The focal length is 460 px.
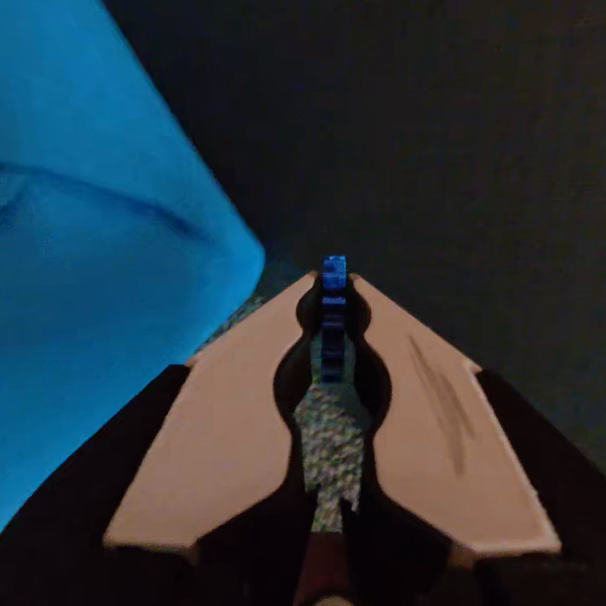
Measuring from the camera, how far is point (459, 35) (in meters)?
0.184

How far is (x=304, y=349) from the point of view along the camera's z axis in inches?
4.04

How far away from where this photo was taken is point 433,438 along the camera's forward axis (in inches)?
3.04

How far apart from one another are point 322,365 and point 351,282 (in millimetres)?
25

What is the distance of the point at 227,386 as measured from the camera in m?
0.091

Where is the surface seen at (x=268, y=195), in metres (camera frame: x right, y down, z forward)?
(-0.017, -0.056, 0.252)

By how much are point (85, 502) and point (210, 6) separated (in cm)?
25.7

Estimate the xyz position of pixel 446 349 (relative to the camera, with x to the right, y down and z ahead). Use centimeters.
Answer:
(3.2, 1.0, 9.9)

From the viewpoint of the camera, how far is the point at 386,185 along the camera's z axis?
211 mm

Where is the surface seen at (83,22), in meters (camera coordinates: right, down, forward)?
(-0.109, -0.141, 0.253)

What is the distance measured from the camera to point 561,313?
0.576 feet

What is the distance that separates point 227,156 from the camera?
26.3 cm

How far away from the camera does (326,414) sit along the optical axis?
0.270 m

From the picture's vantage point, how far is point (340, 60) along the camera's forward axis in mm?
215
